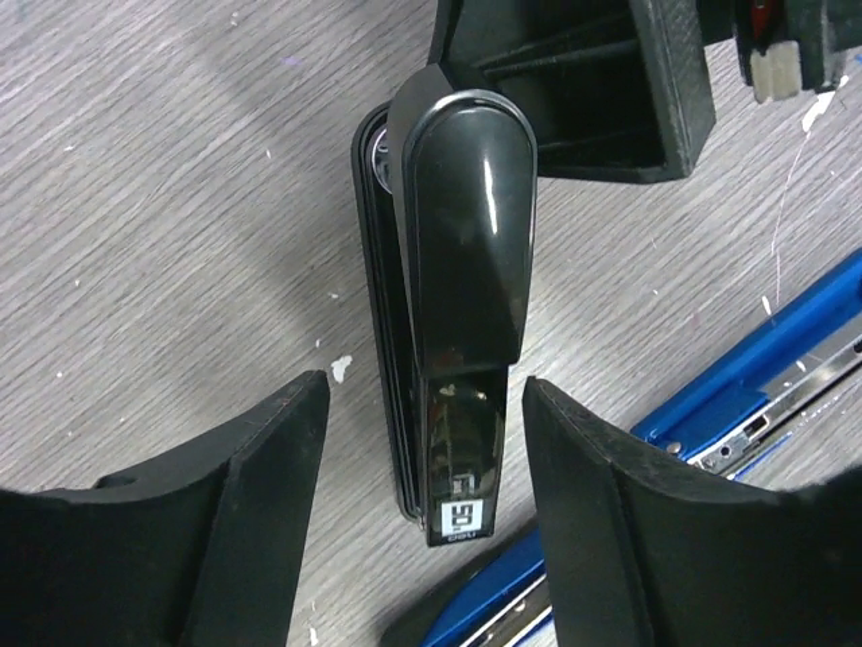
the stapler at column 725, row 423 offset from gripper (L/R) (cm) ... 11.4 to the right
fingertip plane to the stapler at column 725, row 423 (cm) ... 1.7
